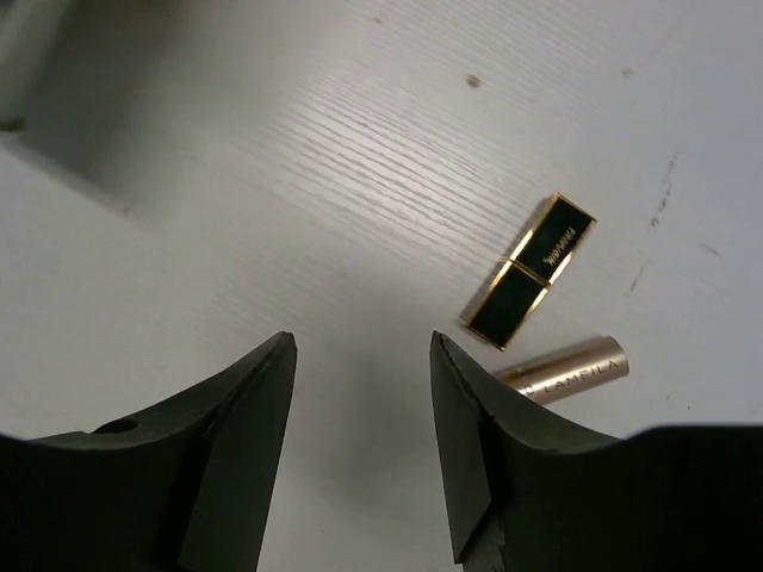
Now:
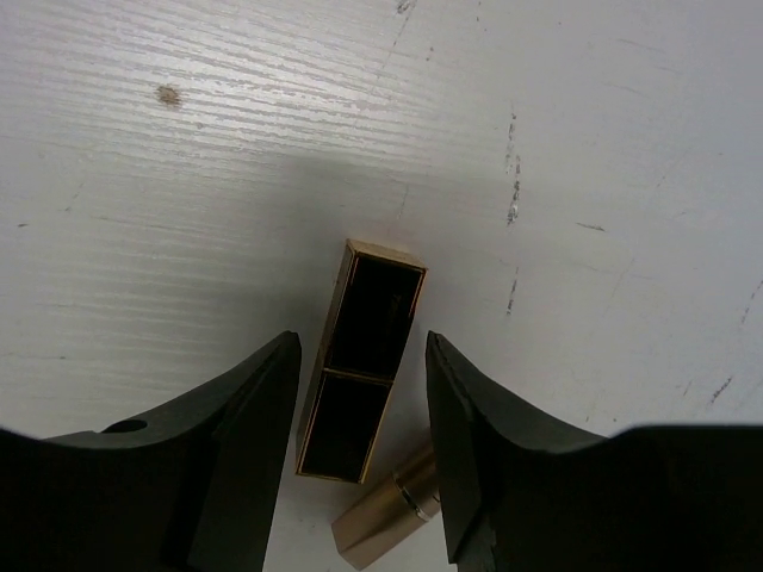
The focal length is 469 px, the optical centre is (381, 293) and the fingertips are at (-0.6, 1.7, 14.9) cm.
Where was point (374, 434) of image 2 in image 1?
[522, 320]
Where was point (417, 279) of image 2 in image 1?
[588, 224]
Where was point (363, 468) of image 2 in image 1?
[507, 340]
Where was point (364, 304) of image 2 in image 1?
[550, 227]
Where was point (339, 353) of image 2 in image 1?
[523, 253]
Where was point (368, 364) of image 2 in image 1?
[537, 267]
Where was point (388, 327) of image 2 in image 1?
[559, 247]
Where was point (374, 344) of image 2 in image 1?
[546, 256]
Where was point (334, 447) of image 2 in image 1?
[494, 316]
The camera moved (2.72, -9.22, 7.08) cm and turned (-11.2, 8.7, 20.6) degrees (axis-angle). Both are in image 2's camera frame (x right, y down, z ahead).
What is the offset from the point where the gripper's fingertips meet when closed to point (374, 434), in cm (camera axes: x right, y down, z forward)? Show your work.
Same point in image 1: (522, 320)
Lens distortion: small
Corrected for the turn = (522, 320) rotated by (11.2, -8.7, -20.6) degrees = (434, 192)
Shift in y = 192 - 434 = -242 px
Pixels from centre = 192 - 293 = -101 px
Depth = (focal length * move down - pixels from centre * move ahead) / shift = (469 * (-9.22) - (-101) * 7.08) / (-242) = (-4324.18 - (-715.08)) / (-242) = -3609.1 / (-242) = 14.9 cm
Right of the camera = (x - centre x) * depth / focal length = (374 - 381) * 14.9 / 469 = -0.2 cm
Down from the camera = (y - centre y) * depth / focal length = (434 - 293) * 14.9 / 469 = 4.5 cm
Offset = (right, down, depth) - fingertips = (-0.2, 4.5, 14.9) - (-0.6, 1.7, 14.9) = (0.4, 2.8, 0.0) cm
If I closed now, would that point be between the fingertips? maybe
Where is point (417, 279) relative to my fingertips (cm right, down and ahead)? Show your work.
Same point in image 1: (588, 224)
Lens distortion: small
Corrected for the turn = (588, 224) rotated by (11.2, -8.7, -20.6) degrees = (465, 76)
Shift in y = 76 - 279 = -203 px
Pixels from centre = 76 - 293 = -217 px
Depth = (focal length * move down - pixels from centre * move ahead) / shift = (469 * (-9.22) - (-217) * 7.08) / (-203) = (-4324.18 - (-1536.36)) / (-203) = -2787.82 / (-203) = 13.7 cm
Right of the camera = (x - centre x) * depth / focal length = (417 - 381) * 13.7 / 469 = 1.1 cm
Down from the camera = (y - centre y) * depth / focal length = (279 - 293) * 13.7 / 469 = -0.4 cm
Offset = (right, down, depth) - fingertips = (1.1, -0.4, 13.7) - (-0.6, 1.7, 14.9) = (1.7, -2.1, -1.2) cm
If I closed now, would that point be between the fingertips? no
